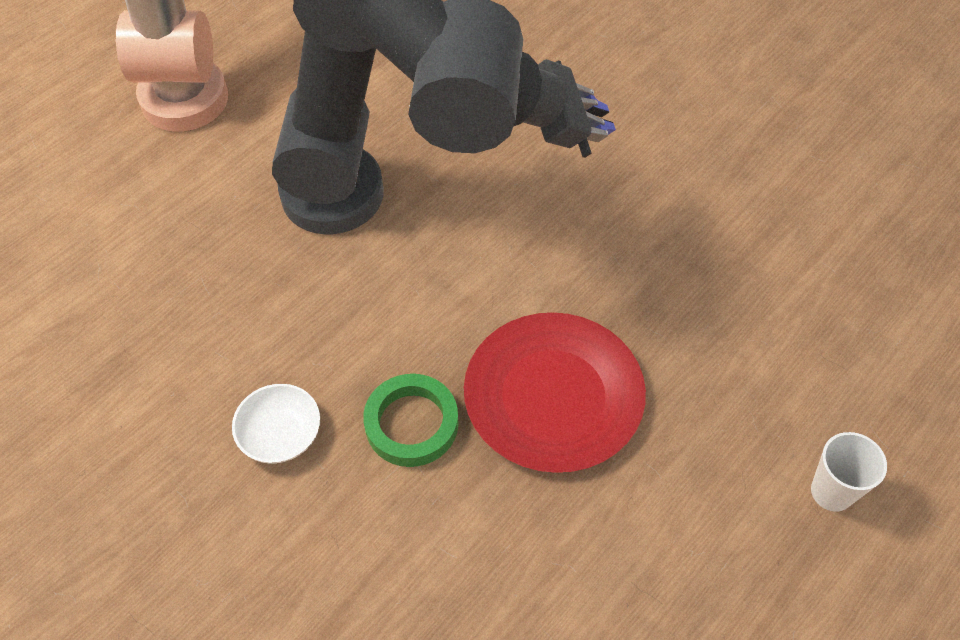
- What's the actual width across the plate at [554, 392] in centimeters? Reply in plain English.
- It's about 21.3 cm across.
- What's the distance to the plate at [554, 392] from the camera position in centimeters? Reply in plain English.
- It's about 119.8 cm away.
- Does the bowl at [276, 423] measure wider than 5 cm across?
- yes
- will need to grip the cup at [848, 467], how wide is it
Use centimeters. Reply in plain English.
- Around 8.7 cm, I'd say.
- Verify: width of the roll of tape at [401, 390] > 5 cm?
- yes
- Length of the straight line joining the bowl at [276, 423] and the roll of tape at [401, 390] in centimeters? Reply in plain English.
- Estimated: 15.2 cm.
